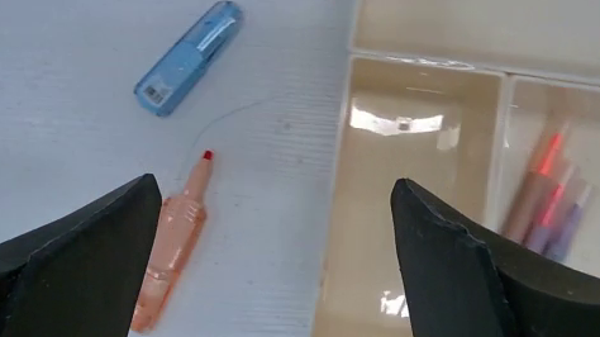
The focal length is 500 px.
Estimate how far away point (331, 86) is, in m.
0.309
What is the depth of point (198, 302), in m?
0.306
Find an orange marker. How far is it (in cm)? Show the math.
Pixel: (184, 216)
Opposite edges: (153, 326), (196, 164)
Apparent span = sqrt((196 - 153)^2 + (326 - 164)^2) = 168 px
True span ≈ 10.2 cm
Depth = focal length * true span / apparent span = 500 * 10.2 / 168 = 30.4 cm
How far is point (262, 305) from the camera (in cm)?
30.2
